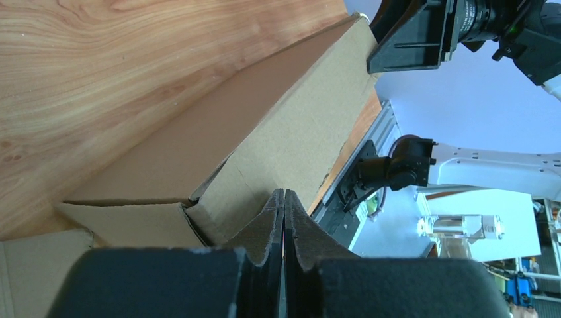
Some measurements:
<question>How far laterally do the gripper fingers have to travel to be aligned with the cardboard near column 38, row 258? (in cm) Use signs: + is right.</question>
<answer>-18.4</answer>
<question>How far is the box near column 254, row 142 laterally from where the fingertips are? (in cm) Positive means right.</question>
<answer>-1.5</answer>
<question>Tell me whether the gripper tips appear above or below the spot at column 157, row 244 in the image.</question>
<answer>Above.</answer>
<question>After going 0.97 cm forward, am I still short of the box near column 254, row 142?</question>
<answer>Yes.</answer>
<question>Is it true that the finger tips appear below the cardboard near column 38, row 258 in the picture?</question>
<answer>No.</answer>
